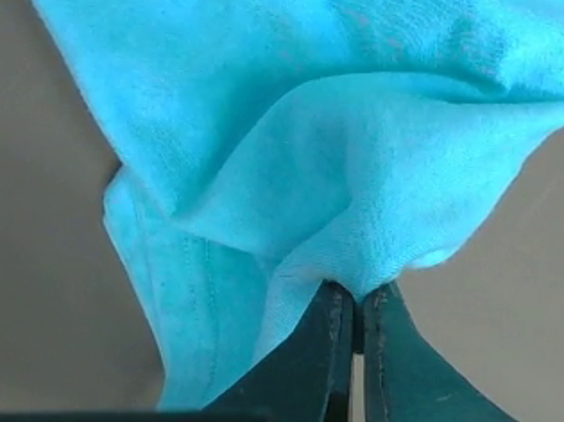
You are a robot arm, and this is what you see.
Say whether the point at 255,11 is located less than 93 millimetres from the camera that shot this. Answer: Nope.
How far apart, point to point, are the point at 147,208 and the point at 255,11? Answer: 66 millimetres.
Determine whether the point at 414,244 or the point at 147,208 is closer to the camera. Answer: The point at 414,244.
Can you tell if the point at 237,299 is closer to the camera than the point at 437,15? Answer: Nope.
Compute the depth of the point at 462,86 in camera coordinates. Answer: 177 millimetres.
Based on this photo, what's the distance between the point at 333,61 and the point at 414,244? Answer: 59 millimetres.
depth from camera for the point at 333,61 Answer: 186 millimetres.
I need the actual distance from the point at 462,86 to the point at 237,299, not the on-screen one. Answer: 94 millimetres.
